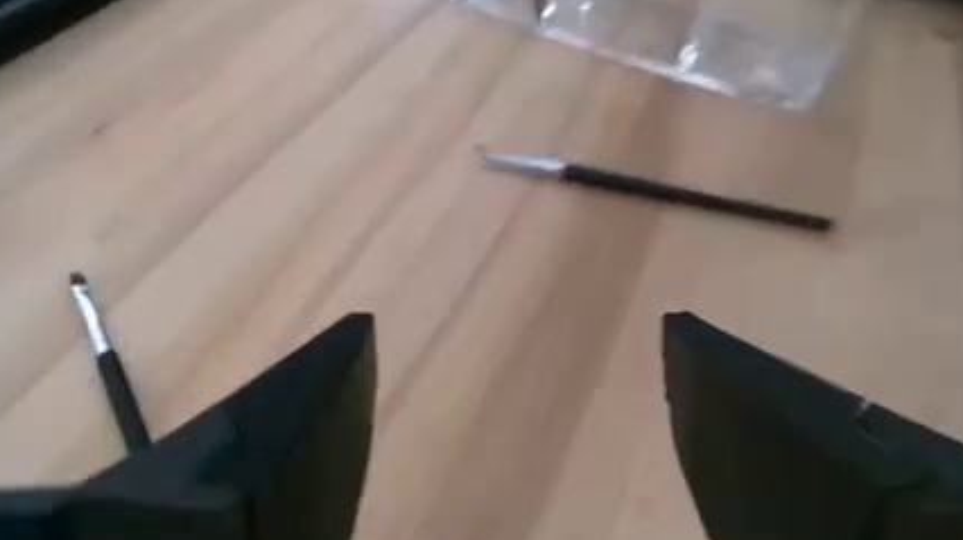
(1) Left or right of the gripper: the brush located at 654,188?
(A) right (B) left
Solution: A
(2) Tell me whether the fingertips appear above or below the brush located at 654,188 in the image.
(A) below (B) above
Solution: A
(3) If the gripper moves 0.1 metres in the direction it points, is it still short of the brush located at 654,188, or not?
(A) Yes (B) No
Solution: A
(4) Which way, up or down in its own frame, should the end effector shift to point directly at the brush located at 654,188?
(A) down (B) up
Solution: A
